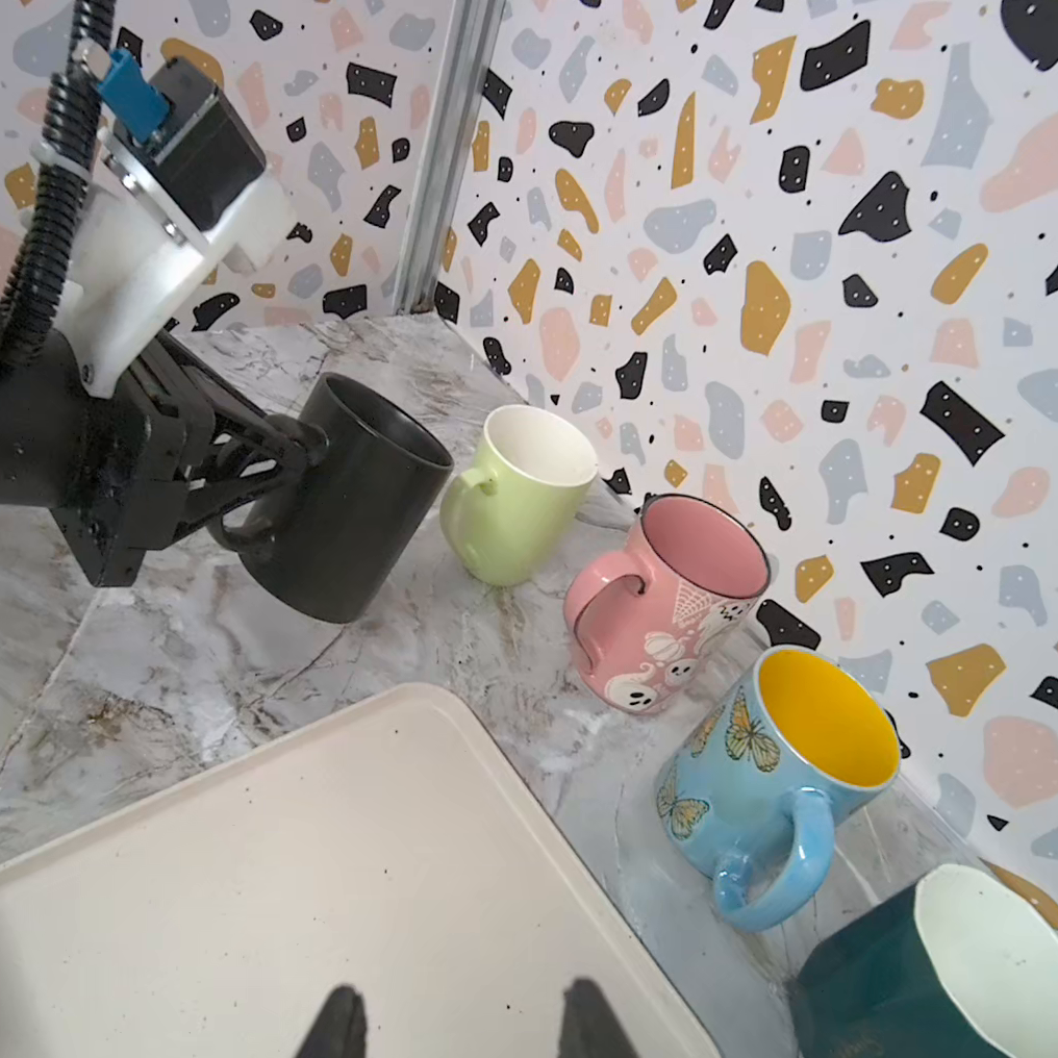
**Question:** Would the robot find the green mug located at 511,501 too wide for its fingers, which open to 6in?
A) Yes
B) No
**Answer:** B) No

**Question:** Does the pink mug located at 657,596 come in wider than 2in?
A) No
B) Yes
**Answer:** B) Yes

